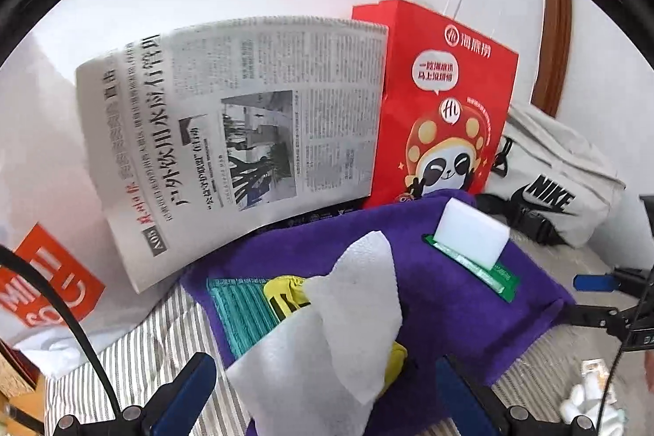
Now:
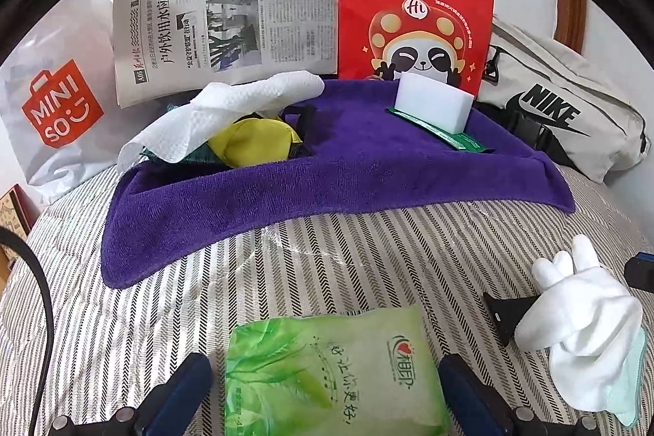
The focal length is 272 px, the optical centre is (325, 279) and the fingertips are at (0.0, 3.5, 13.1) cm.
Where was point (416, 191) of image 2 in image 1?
[487, 366]
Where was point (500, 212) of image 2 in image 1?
[535, 357]
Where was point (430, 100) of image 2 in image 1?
[473, 238]
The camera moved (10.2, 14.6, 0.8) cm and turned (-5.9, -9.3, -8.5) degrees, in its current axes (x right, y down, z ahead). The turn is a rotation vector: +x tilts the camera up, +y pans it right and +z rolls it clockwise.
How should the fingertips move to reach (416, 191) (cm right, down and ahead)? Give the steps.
Match in image 1: (487, 366)
Lens distortion: too large to triangulate
Estimated depth ≈ 16.4 cm
Right of the camera ≈ 6.0 cm
Down from the camera ≈ -5.8 cm
Offset = (right, down, depth) - fingertips = (6.0, -5.8, 16.4) - (0.0, 3.5, 13.1) = (6.0, -9.3, 3.3) cm
Between the fingers? no
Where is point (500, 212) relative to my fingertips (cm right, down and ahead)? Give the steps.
Match in image 1: (535, 357)
Lens distortion: too large to triangulate
Estimated depth ≈ 17.3 cm
Right of the camera ≈ 13.5 cm
Down from the camera ≈ -5.1 cm
Offset = (right, down, depth) - fingertips = (13.5, -5.1, 17.3) - (0.0, 3.5, 13.1) = (13.5, -8.6, 4.2) cm
Between the fingers? no
